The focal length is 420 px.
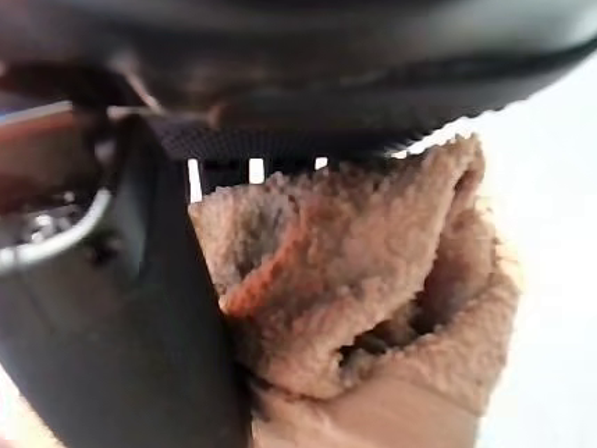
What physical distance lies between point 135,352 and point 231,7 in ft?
0.151

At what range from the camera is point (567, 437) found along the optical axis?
0.376 meters

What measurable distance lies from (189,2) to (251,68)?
0.41 inches

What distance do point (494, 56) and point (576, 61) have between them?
12mm

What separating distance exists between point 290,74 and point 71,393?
55mm

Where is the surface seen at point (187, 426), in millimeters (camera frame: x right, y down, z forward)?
(-18, 33, 63)

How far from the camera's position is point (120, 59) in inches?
1.96

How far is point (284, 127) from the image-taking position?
0.065m

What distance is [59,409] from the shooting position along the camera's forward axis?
2.34 inches

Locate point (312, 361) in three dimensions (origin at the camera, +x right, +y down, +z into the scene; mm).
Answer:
(2, 22, 65)

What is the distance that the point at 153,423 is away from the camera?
0.063 m

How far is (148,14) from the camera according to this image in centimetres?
4.5

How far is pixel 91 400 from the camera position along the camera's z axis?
60mm

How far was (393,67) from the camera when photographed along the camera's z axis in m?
0.055

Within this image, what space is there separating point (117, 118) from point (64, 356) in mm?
34

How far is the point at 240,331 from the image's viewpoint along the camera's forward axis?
6.8 centimetres

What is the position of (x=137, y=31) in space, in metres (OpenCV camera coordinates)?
(-0.018, -0.021, 0.047)
